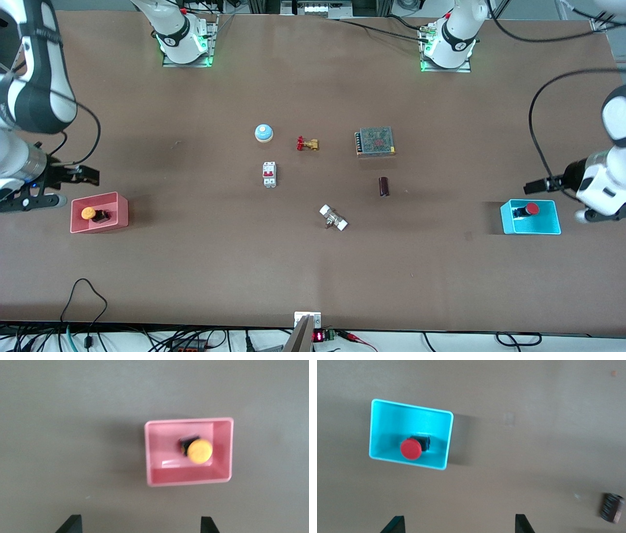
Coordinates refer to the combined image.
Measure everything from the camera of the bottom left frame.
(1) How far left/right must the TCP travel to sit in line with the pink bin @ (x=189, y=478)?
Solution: right: 7.2 cm
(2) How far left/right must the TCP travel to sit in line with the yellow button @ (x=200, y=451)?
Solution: right: 8.2 cm
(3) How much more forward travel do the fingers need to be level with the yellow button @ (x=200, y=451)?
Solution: 16.4 cm
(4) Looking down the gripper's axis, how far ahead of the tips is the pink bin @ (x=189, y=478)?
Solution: 20.2 cm
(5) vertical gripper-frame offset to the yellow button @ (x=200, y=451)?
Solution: up: 3.5 cm
